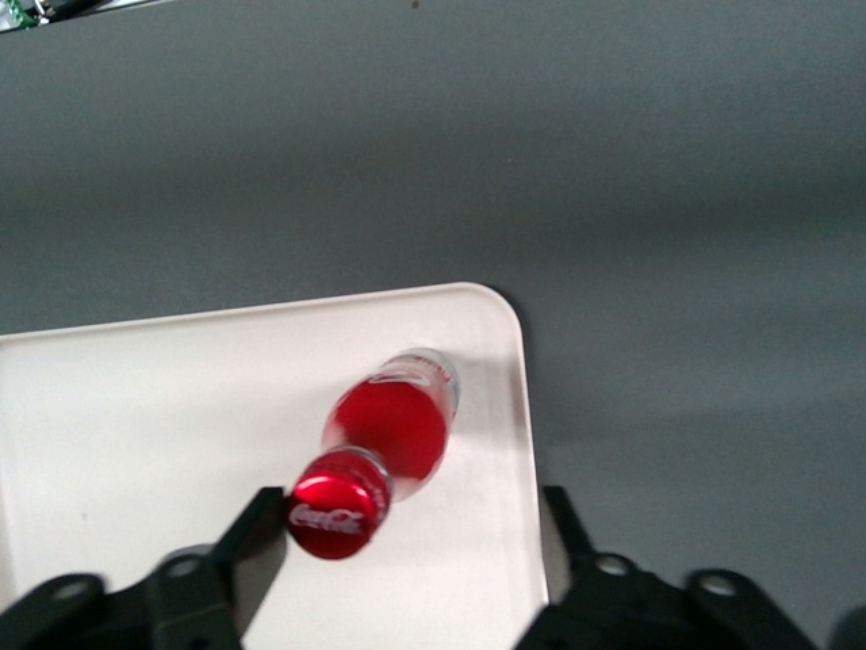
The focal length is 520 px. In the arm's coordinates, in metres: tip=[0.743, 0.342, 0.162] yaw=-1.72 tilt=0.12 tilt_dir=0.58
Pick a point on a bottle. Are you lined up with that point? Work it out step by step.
Bottle: at (386, 440)
Spot straight below the gripper: (425, 458)
Offset right in the picture ≈ -0.013 m
Offset up in the picture ≈ 0.010 m
Picture right, in the arm's axes = (cos(yaw), sin(yaw)) = (cos(-1.72), sin(-1.72)) = (-0.149, -0.989)
Picture up, in the arm's axes = (-sin(yaw), cos(yaw)) = (0.989, -0.149)
Move = offset right · picture right + offset up · picture up = -0.013 · (-0.149, -0.989) + 0.010 · (0.989, -0.149) = (0.012, 0.011) m
Goal = tip + move = (0.743, 0.342) + (0.012, 0.011) = (0.755, 0.353) m
Length of the move = √(0.012² + 0.011²) = 0.016 m
Lined up (within 0.02 m)? 0.016 < 0.02, so yes
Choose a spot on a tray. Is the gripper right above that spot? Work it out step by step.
Tray: at (135, 406)
Spot straight below the gripper: (425, 458)
Offset right in the picture ≈ -0.211 m
Offset up in the picture ≈ -0.004 m
Picture right, in the arm's axes = (cos(yaw), sin(yaw)) = (cos(-1.72), sin(-1.72)) = (-0.149, -0.989)
Picture up, in the arm's axes = (-sin(yaw), cos(yaw)) = (0.989, -0.149)
Move = offset right · picture right + offset up · picture up = -0.211 · (-0.149, -0.989) + (-0.004) · (0.989, -0.149) = (0.027, 0.209) m
Goal = tip + move = (0.743, 0.342) + (0.027, 0.209) = (0.770, 0.551) m
Length of the move = √(0.027² + 0.209²) = 0.211 m
Lined up (within 0.02 m)? 0.211 ≥ 0.02, so no
